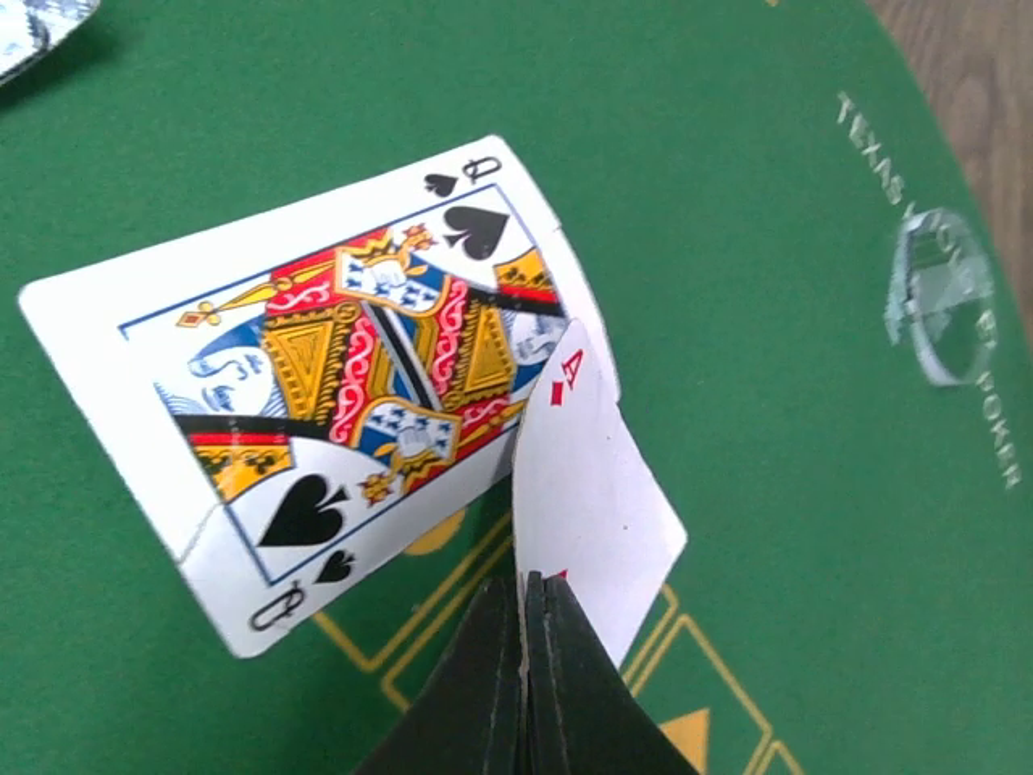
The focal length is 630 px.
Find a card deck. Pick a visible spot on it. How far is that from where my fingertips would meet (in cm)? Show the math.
Where the fingertips would meet: at (523, 614), depth ≈ 9.5 cm
Card deck: at (302, 378), depth ≈ 9.6 cm
Forward = object depth − fingertip depth = 9.6 − 9.5 = 0.1 cm
Right of the fingertips ≈ -3.4 cm
Down from the fingertips ≈ -3.6 cm
Total distance = √(forward² + right² + down²) = √(0.1² + (-3.4)² + (-3.6)²) = 5.0 cm
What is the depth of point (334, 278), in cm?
10.2
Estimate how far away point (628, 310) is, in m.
0.141
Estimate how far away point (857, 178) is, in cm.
20.0
